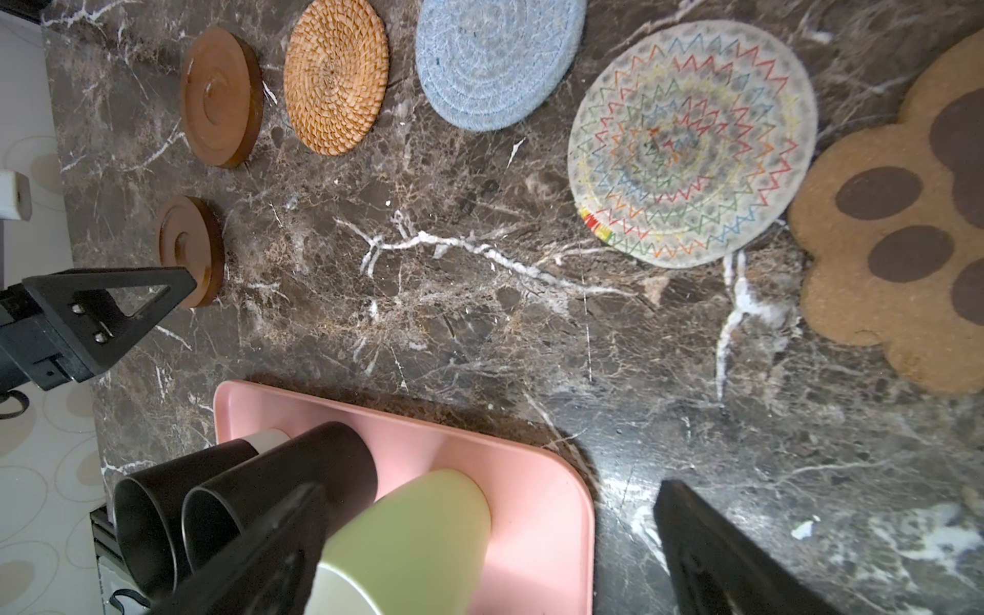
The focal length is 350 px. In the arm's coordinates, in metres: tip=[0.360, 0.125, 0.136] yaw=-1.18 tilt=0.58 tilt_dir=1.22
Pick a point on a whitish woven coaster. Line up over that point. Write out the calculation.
Whitish woven coaster: pixel (693, 144)
Spot straight below the gripper: (578, 378)
Gap right in the image ≈ 0.054 m
Gap up in the image ≈ 0.116 m
Image right, in the arm's axes = (cos(yaw), sin(yaw)) = (cos(-1.18), sin(-1.18)) = (0.381, -0.925)
Image up, in the arm's axes = (-sin(yaw), cos(yaw)) = (0.925, 0.381)
Move = gap right × image right + gap up × image up = 0.054 × (0.381, -0.925) + 0.116 × (0.925, 0.381) = (0.128, -0.006) m
Target = tip + move = (0.360, 0.125) + (0.128, -0.006) = (0.488, 0.119) m
Length of the move = √(0.128² + (-0.006)²) = 0.128 m
Already lined up (within 0.02 m)? 0.128 ≥ 0.02, so no
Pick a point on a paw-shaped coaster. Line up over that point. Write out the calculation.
Paw-shaped coaster: pixel (895, 224)
Spot straight below the gripper: (578, 378)
Gap right in the image ≈ 0.127 m
Gap up in the image ≈ 0.077 m
Image right, in the arm's axes = (cos(yaw), sin(yaw)) = (cos(-1.18), sin(-1.18)) = (0.381, -0.925)
Image up, in the arm's axes = (-sin(yaw), cos(yaw)) = (0.925, 0.381)
Move = gap right × image right + gap up × image up = 0.127 × (0.381, -0.925) + 0.077 × (0.925, 0.381) = (0.120, -0.088) m
Target = tip + move = (0.360, 0.125) + (0.120, -0.088) = (0.480, 0.037) m
Length of the move = √(0.120² + (-0.088)²) = 0.149 m
Already lined up (within 0.02 m)? 0.149 ≥ 0.02, so no
